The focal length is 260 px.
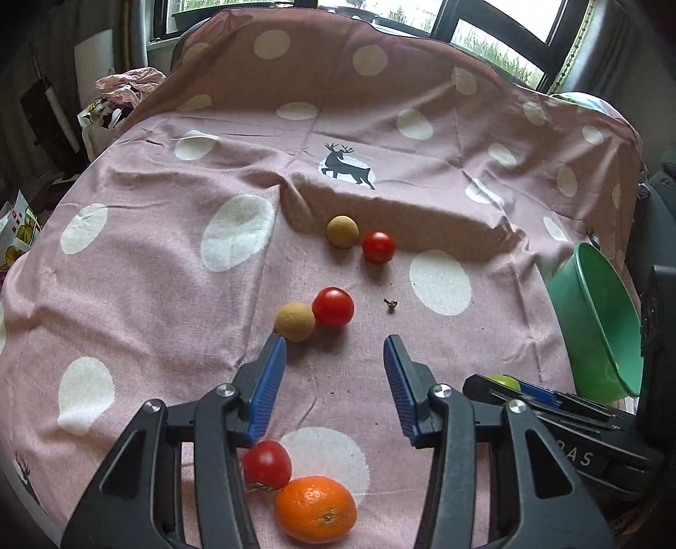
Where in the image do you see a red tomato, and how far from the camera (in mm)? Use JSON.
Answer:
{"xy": [333, 307], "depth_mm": 169}

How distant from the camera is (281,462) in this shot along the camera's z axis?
108mm

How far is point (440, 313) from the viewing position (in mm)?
207

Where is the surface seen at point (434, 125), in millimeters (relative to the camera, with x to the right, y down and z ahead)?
(165, -262, 373)

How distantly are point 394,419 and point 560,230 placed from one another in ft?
1.532

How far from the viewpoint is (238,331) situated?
0.135 m

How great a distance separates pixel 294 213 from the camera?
0.215 meters

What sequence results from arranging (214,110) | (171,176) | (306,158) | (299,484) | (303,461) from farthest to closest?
(214,110)
(306,158)
(171,176)
(303,461)
(299,484)

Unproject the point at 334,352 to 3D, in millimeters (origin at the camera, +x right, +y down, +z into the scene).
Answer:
(-3, 52, 172)

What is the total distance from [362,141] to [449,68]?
0.955 ft

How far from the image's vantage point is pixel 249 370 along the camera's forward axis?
0.286 feet

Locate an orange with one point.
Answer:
(314, 509)

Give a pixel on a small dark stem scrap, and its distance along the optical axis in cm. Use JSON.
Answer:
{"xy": [390, 303], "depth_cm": 20.0}

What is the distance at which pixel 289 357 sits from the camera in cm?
16.3

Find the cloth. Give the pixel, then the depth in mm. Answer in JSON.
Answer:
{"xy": [169, 275], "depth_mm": 169}

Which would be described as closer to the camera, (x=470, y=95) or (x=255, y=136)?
(x=255, y=136)

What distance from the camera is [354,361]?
0.564 feet

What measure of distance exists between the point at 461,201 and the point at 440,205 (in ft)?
0.241

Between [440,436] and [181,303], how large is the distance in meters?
0.173

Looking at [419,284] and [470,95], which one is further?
[470,95]

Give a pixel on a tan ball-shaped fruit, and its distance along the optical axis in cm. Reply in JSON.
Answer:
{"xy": [295, 321], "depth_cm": 15.8}

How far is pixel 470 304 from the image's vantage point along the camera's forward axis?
0.218 metres
